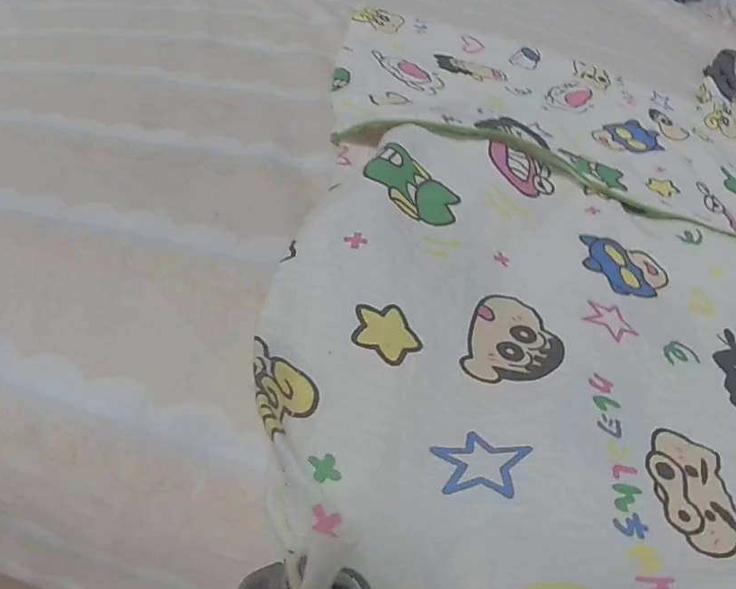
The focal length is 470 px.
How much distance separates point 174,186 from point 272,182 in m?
0.05

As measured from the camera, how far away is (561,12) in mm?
603

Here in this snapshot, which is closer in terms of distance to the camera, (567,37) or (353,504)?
(353,504)

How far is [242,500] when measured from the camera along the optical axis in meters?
0.14

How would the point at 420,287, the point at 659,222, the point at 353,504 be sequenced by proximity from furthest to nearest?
the point at 659,222 → the point at 420,287 → the point at 353,504

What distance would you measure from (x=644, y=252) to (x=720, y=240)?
75 mm

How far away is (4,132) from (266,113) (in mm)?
165

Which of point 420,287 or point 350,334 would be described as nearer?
point 350,334

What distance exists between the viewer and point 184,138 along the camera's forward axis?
0.24 metres

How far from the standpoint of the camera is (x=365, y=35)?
37.2 centimetres

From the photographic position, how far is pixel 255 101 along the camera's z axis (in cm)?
28.3

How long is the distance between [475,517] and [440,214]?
0.12 m

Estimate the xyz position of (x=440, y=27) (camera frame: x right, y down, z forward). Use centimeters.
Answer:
(7.3, -25.0, 41.2)

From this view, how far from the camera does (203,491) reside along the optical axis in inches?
5.35

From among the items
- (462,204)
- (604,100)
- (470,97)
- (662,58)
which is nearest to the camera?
(462,204)

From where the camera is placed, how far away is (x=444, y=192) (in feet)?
0.68

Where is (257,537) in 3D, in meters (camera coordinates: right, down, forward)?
(-0.034, 0.078, 0.136)

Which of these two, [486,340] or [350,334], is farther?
[486,340]

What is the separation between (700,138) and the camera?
1.234 ft

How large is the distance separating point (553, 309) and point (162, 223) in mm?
171

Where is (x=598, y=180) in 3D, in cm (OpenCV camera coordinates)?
(13.4, -6.6, 25.8)

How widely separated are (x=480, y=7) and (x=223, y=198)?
481 mm

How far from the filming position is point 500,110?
29.2 centimetres
